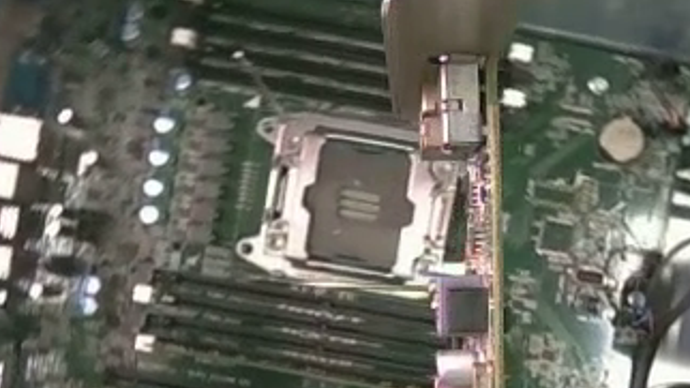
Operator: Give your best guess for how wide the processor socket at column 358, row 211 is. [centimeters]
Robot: 8.4
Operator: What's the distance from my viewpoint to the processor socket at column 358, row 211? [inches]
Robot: 15.2
